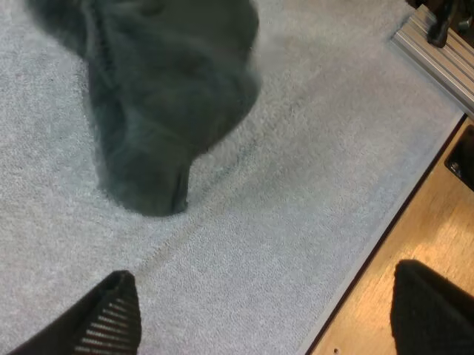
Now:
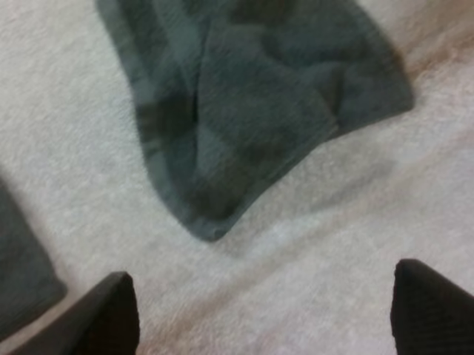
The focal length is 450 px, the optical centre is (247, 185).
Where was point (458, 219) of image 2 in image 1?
[268, 231]
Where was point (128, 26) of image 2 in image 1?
out of view
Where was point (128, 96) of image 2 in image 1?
out of view
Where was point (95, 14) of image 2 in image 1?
out of view
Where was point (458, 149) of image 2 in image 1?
[259, 169]
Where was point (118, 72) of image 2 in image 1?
out of view
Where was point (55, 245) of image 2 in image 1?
out of view
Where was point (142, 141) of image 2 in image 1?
out of view
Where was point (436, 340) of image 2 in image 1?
on the gripper
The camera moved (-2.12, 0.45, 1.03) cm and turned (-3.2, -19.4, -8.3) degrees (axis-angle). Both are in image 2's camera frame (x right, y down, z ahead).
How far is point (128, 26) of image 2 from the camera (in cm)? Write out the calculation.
In image 1: out of view, so can't triangulate
Estimated depth ≈ 38.1 cm
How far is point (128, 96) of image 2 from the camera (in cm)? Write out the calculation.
In image 1: out of view, so can't triangulate
Estimated depth ≈ 36.3 cm
